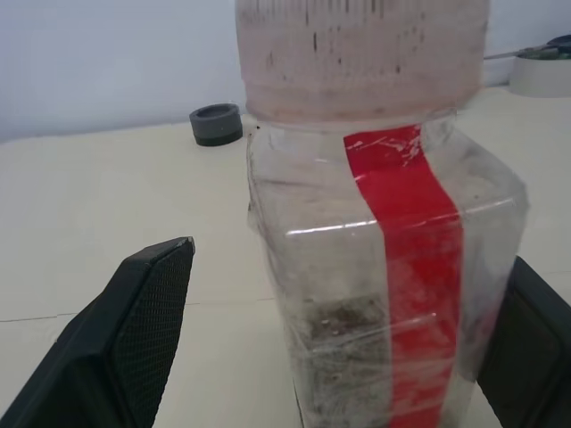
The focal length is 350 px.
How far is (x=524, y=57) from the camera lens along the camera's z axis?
1.532 feet

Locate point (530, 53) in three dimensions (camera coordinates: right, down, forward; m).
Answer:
(0.326, -0.218, 0.471)

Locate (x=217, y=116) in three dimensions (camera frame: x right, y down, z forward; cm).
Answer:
(-8.9, -12.5, 44.7)

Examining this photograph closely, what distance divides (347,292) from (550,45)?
1.914 feet

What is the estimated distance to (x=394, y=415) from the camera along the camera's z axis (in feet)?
0.272

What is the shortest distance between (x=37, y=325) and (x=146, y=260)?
8.32 inches

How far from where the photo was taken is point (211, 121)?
443mm

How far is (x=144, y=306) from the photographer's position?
6.6cm

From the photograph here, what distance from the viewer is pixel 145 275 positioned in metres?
0.070

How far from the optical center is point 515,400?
6.7cm

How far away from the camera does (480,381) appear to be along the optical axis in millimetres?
77

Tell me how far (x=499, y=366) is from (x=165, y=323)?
70 millimetres

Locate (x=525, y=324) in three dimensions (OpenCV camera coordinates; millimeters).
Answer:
(44, 20, 65)

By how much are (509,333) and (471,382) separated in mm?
15

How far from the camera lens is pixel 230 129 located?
0.455m

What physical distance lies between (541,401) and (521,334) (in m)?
0.011

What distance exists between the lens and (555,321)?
61mm

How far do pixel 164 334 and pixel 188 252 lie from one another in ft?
0.083
